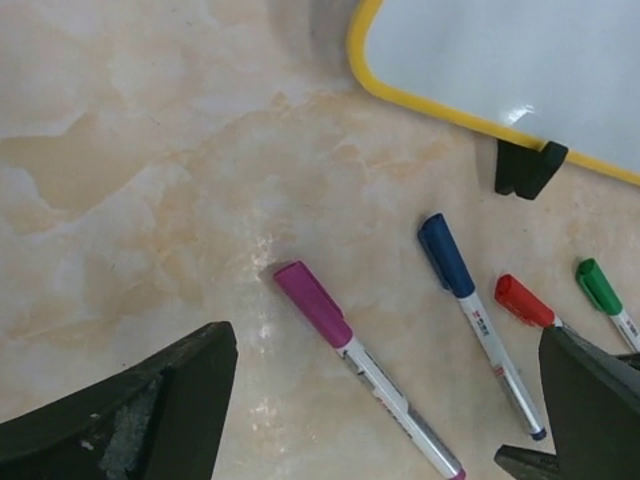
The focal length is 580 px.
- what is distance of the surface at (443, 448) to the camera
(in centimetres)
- 26.5 centimetres
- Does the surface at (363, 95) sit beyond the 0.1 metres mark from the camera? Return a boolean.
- true
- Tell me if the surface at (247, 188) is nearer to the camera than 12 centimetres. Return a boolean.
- false
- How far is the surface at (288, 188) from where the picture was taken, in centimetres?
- 23.5 centimetres
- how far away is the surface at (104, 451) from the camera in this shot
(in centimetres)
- 8.4 centimetres
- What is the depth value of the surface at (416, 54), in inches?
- 8.8 inches
